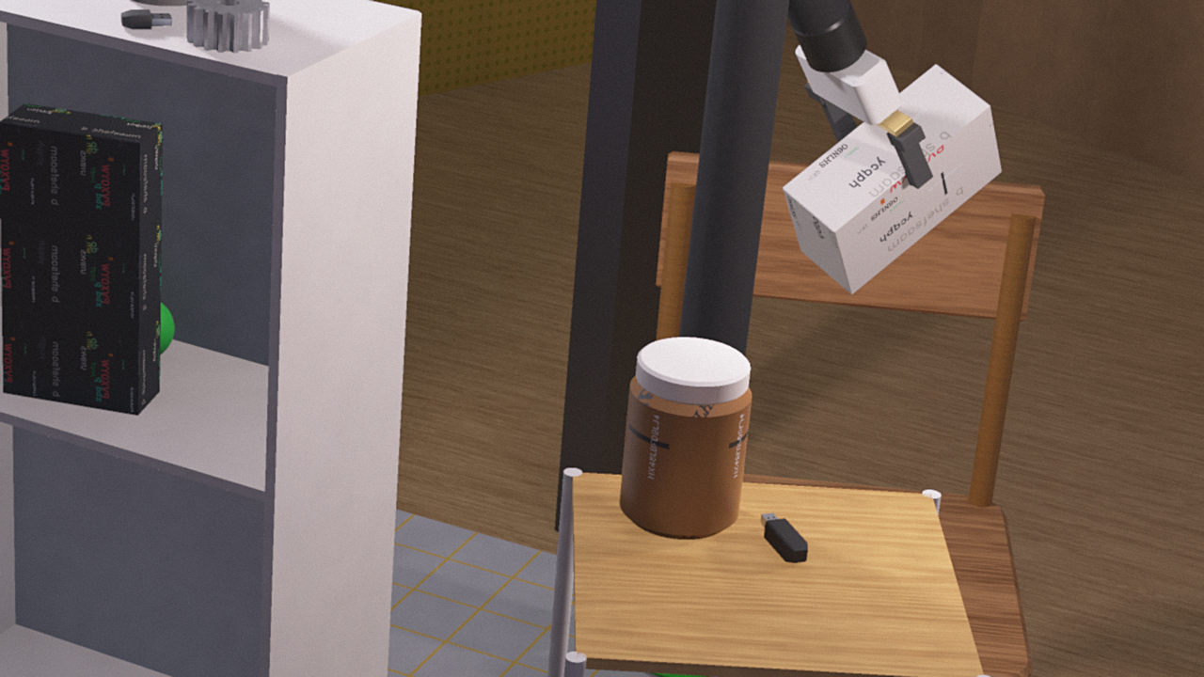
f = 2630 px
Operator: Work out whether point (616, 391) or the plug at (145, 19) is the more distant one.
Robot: point (616, 391)
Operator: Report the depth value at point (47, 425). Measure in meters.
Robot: 1.66
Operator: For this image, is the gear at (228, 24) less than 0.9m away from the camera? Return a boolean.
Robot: False
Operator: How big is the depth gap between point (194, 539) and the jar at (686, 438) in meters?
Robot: 0.34
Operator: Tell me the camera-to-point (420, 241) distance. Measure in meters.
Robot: 4.90
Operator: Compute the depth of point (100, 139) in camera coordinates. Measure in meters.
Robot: 1.61
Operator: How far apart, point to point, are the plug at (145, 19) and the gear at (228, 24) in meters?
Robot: 0.06
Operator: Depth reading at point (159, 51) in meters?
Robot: 1.52
